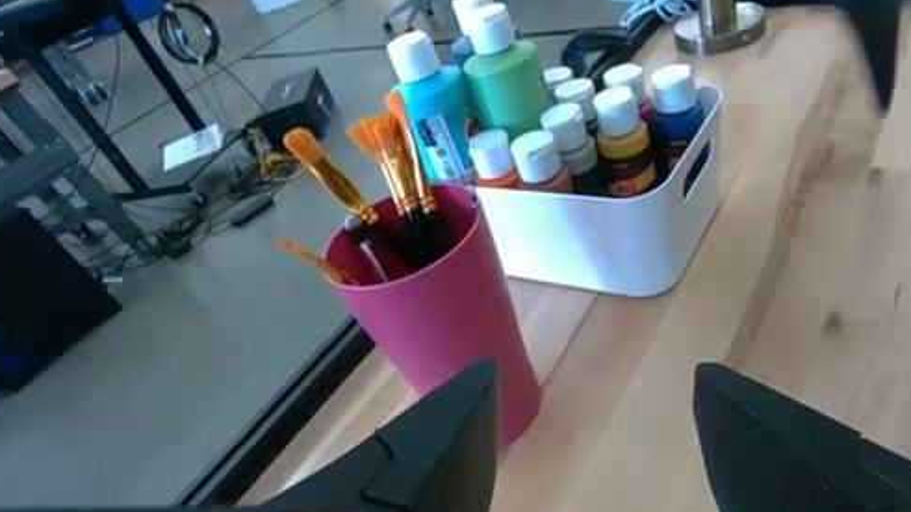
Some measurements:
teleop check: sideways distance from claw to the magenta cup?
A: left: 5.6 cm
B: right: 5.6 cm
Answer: A: left: 5.6 cm
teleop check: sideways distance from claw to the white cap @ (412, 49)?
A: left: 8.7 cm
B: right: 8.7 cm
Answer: A: left: 8.7 cm
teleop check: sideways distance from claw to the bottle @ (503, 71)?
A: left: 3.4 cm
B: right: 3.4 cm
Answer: A: left: 3.4 cm
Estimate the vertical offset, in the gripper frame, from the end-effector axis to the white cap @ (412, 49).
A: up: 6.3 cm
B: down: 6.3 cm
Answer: A: up: 6.3 cm
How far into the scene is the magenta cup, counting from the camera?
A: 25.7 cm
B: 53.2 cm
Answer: A: 25.7 cm
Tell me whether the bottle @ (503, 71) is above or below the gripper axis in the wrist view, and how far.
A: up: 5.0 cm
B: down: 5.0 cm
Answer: A: up: 5.0 cm
